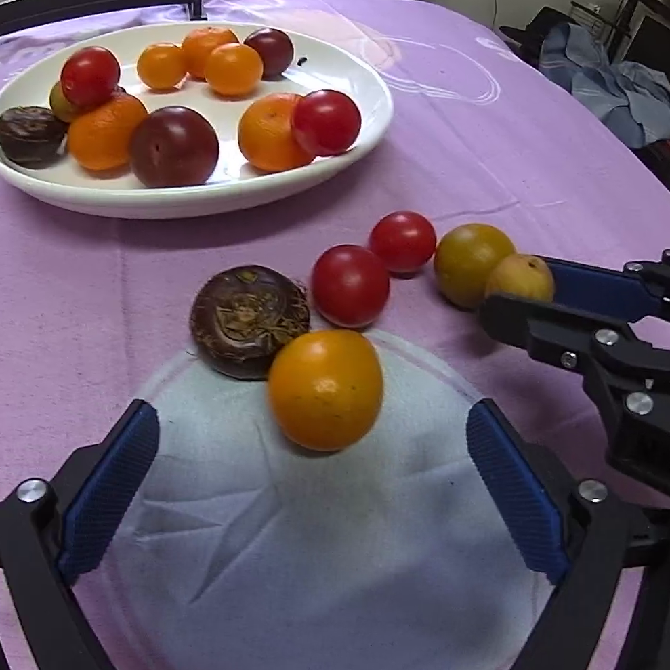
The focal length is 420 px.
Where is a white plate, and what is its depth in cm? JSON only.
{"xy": [127, 45], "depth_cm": 27.0}
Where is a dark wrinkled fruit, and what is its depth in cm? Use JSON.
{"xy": [30, 133], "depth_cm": 16.7}
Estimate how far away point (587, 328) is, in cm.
10.5
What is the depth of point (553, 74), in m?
0.849
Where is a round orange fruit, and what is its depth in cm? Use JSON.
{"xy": [326, 387], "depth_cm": 11.2}
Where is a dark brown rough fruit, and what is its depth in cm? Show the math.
Location: (248, 313)
Edge pixels: (206, 361), (285, 276)
Size in the image = √((285 - 206)² + (361 - 276)²) = 116 px
Real size ≈ 4.1 cm
Depth = focal length × real size / size in the image = 420 × 4.1 / 116 = 14.8 cm
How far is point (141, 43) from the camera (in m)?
0.276
